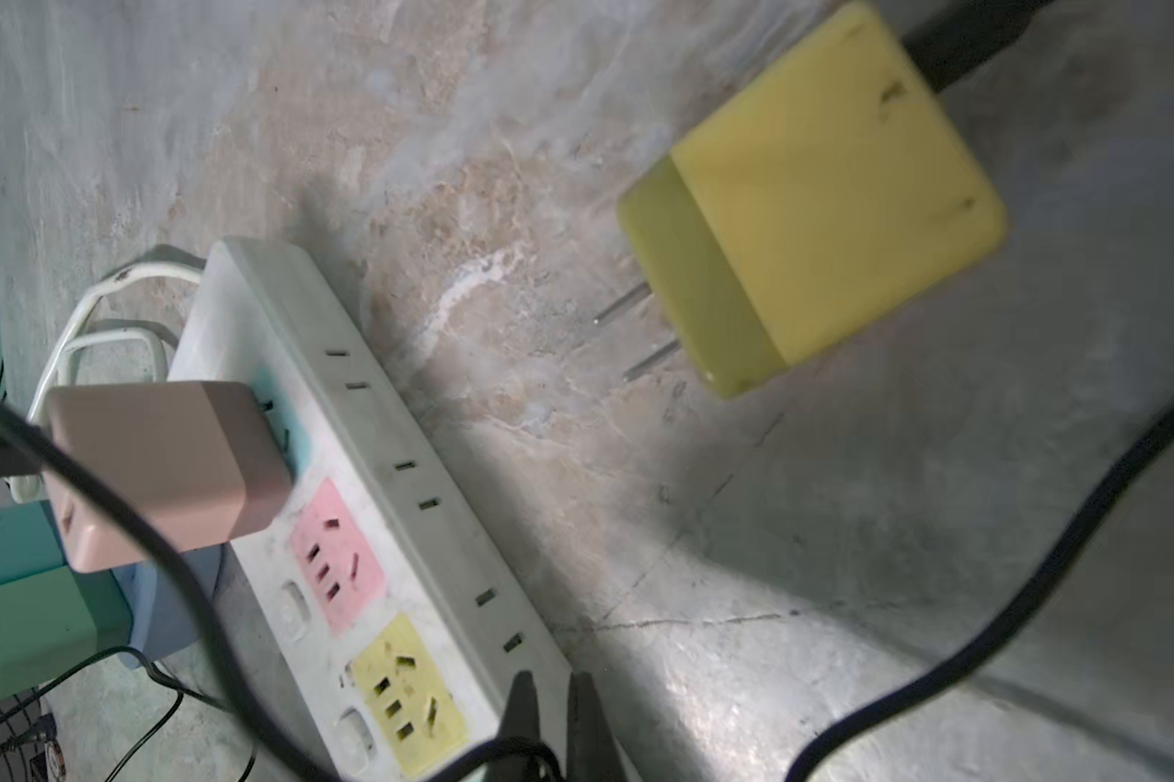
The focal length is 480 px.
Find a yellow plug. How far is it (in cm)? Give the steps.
Location: (816, 202)
Opposite edges: (731, 99), (873, 321)
Apparent span = √((873 − 731)² + (321 − 99)²) = 264 px
Real span ≈ 3.9 cm
Depth = focal length × real span / apparent span = 480 × 3.9 / 264 = 7.1 cm
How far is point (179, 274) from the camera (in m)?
0.22
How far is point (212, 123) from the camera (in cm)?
20.5
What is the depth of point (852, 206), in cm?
7.0
